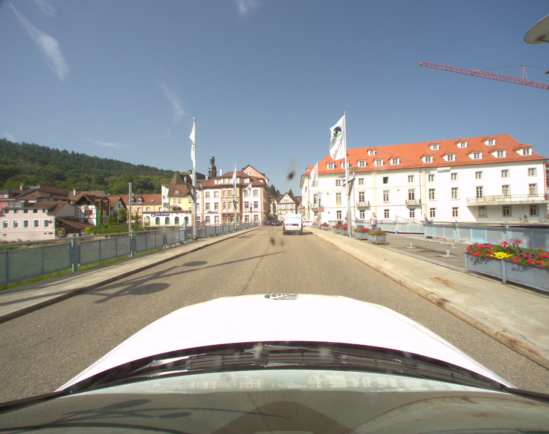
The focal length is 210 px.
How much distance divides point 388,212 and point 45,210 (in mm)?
82286

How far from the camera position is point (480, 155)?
37.9 m

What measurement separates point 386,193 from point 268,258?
39.2 meters

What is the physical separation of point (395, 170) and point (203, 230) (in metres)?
38.1

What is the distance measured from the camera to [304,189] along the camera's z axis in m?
47.1

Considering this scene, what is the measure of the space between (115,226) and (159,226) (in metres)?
11.6

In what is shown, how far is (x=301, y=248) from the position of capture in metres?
10.2

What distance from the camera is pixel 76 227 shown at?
53240 mm

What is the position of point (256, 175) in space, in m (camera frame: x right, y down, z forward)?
(-6.55, -12.00, 62.71)

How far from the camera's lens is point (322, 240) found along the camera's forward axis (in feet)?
44.4

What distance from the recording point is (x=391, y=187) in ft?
130

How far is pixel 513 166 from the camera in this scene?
35.8 metres

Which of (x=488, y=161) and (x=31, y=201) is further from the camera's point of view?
(x=31, y=201)

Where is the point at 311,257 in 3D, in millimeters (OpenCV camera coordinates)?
(1270, 1566, 7873)

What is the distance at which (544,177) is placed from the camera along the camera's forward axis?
3484cm

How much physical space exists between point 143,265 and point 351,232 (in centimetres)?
1526

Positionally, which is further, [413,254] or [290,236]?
[290,236]

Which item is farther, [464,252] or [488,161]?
[488,161]

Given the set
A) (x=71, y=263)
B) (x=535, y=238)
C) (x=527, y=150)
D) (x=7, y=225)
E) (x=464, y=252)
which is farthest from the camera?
(x=7, y=225)

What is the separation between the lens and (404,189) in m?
39.2

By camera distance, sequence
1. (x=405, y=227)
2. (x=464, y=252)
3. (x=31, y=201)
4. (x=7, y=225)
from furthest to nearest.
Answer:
(x=31, y=201)
(x=7, y=225)
(x=405, y=227)
(x=464, y=252)

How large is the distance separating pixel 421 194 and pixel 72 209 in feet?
282

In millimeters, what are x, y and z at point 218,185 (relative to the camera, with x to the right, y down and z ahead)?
(-15383, -7760, 52747)
